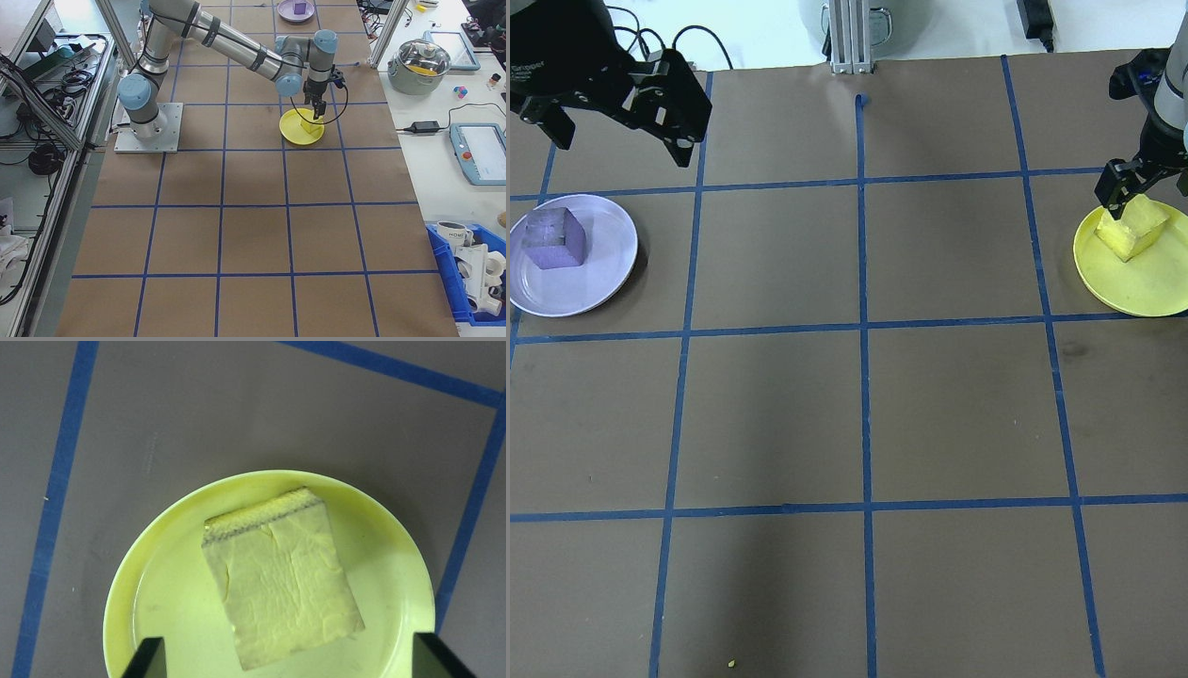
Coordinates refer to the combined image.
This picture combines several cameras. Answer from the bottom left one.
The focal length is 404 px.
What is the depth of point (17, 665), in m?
0.233
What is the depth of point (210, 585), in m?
0.235
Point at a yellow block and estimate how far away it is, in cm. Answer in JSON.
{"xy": [281, 579], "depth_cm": 17.7}
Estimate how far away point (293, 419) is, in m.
0.229
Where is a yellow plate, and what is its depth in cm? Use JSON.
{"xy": [394, 634], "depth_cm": 24.9}
